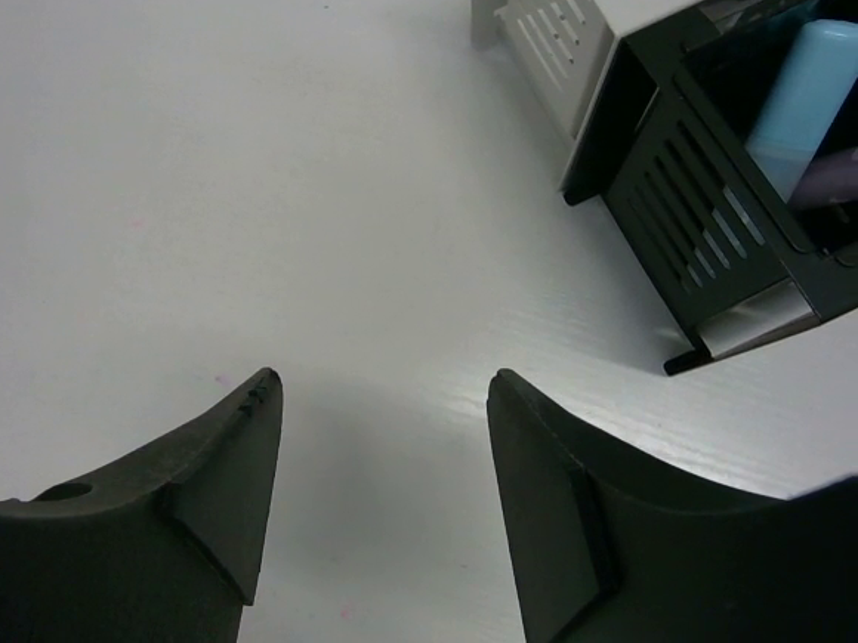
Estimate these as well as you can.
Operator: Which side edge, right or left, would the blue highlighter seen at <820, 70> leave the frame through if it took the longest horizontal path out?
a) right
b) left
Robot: b
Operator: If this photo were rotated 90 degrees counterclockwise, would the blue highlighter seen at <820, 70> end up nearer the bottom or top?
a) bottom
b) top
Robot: b
